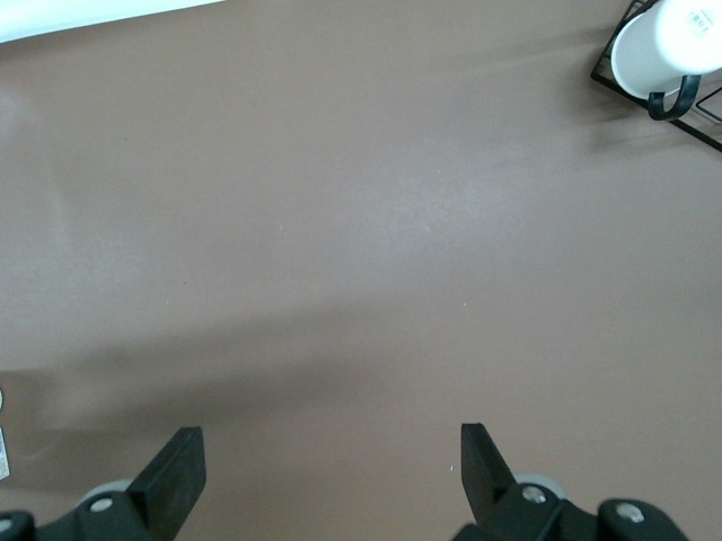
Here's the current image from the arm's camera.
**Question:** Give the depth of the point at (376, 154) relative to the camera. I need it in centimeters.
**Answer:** Looks like 57 cm.

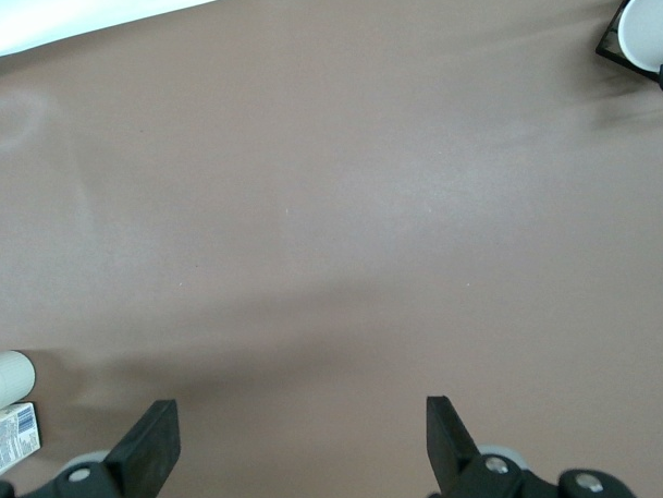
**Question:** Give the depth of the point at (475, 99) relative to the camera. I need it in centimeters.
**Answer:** Looks like 54 cm.

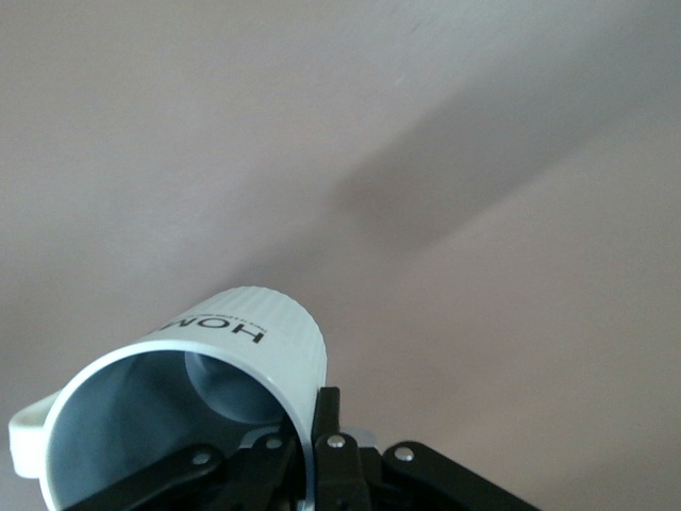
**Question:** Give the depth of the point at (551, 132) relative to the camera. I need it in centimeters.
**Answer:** Looks like 30 cm.

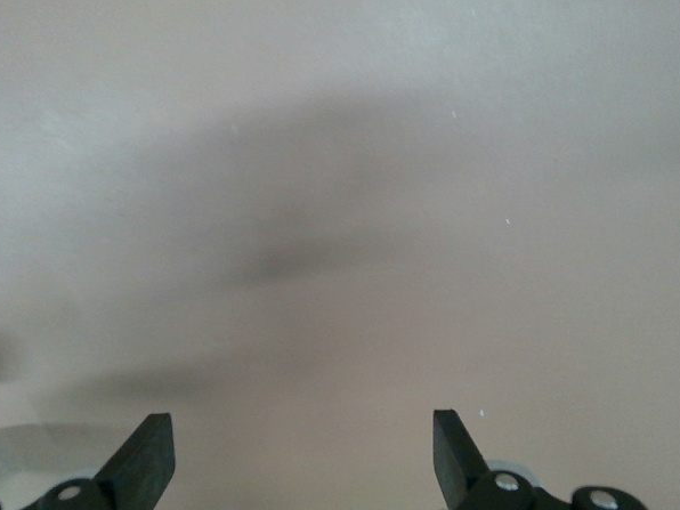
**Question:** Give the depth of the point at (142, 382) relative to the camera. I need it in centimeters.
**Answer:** Looks like 53 cm.

